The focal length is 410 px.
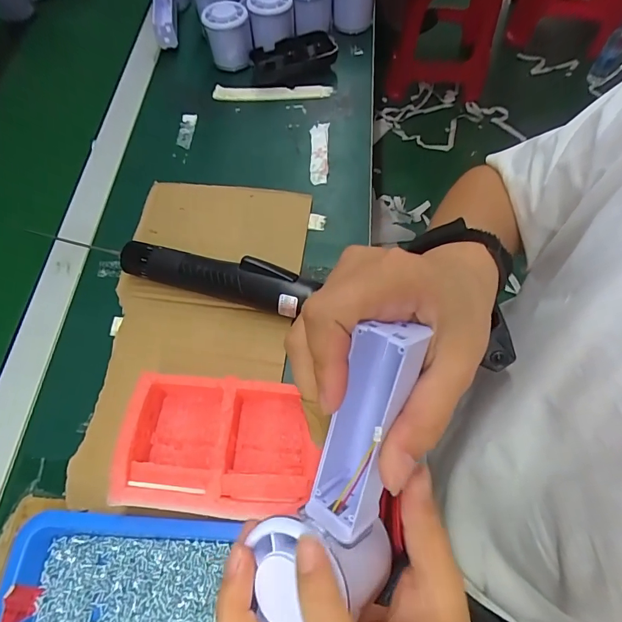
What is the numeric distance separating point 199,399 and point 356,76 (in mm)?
459

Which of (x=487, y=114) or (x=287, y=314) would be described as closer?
(x=287, y=314)

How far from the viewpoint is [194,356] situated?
377mm

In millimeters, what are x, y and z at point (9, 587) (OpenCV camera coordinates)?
(-209, 191, 284)

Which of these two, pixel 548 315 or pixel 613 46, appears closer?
pixel 548 315

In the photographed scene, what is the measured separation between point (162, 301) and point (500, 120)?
5.252 feet

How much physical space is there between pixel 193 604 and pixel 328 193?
39.0 centimetres

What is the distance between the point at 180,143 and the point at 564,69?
1808mm

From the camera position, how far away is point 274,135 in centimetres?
49.9

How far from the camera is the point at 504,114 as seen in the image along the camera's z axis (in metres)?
1.566

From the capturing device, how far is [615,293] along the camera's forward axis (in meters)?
0.233

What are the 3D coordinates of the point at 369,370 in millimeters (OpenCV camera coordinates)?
(29, 29, 200)

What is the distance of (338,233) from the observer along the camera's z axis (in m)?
0.435

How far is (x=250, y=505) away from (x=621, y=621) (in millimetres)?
227

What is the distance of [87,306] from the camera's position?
0.420 meters

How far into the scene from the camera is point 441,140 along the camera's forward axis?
1.492 m

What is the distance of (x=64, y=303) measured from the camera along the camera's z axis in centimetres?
41.9

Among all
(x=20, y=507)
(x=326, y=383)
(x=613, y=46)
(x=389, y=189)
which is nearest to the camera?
(x=326, y=383)

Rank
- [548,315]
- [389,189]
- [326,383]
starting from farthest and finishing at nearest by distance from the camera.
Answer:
[389,189] > [548,315] > [326,383]

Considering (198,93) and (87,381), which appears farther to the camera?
(198,93)

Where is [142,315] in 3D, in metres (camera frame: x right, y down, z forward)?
(-0.161, 0.004, 0.393)

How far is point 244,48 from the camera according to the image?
1.649 feet

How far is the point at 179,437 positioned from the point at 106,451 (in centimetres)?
6.8
